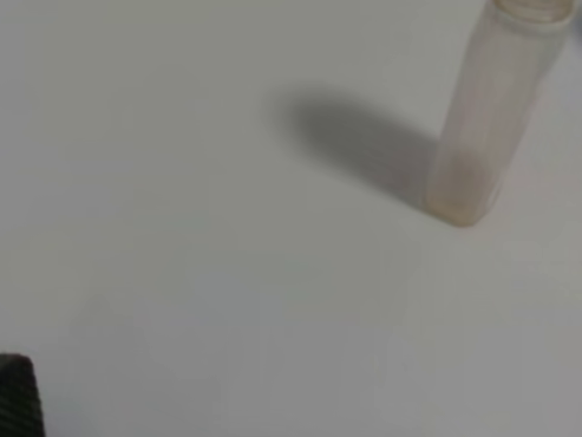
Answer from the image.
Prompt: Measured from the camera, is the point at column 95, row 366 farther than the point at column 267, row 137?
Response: no

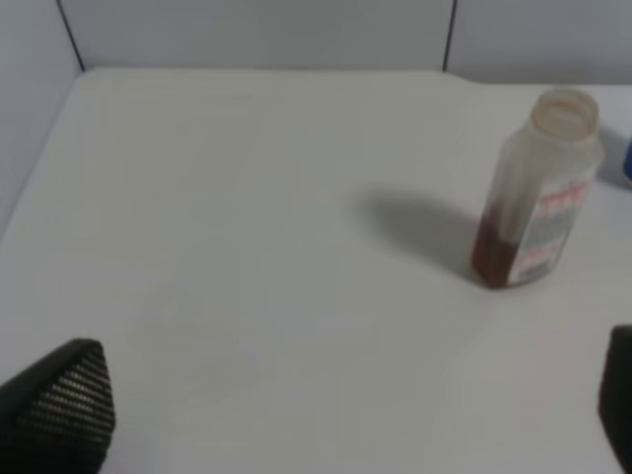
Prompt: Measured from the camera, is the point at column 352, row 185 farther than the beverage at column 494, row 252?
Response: yes

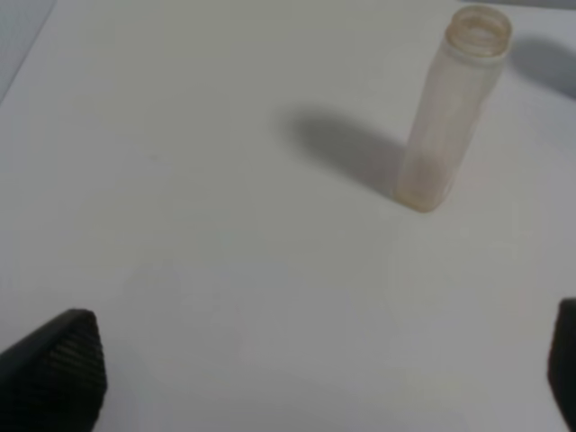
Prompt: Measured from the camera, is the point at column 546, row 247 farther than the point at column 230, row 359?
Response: yes

